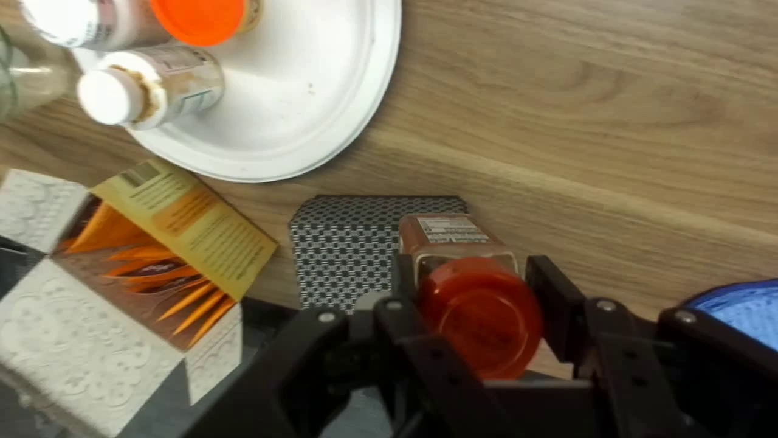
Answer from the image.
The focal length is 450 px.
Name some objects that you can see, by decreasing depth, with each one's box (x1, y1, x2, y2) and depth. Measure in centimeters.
1. white plate: [128, 0, 402, 182], 30.5 cm
2. black and white patterned box: [289, 196, 468, 311], 28.8 cm
3. clear glass jar: [0, 22, 77, 120], 28.3 cm
4. white capped spice bottle: [77, 46, 225, 130], 23.9 cm
5. white capped spice bottle: [21, 0, 172, 51], 22.3 cm
6. clear glass jar: [400, 214, 518, 286], 18.1 cm
7. orange capped bottle: [399, 214, 542, 380], 14.2 cm

